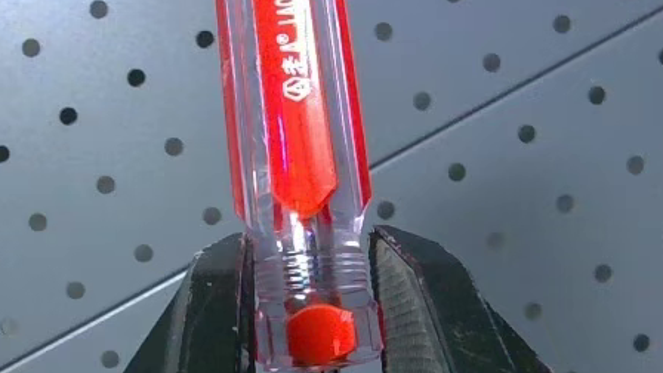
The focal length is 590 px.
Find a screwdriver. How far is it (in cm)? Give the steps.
Position in the image: (290, 64)
Endpoints: (240, 214), (368, 198)
Apparent size = √((368 − 240)² + (214 − 198)²) = 129 px
Actual size ≈ 2.3 cm
Depth = focal length × actual size / apparent size = 590 × 2.3 / 129 = 10.5 cm
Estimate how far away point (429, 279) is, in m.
0.08
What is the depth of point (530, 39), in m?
0.21
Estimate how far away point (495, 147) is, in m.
0.21
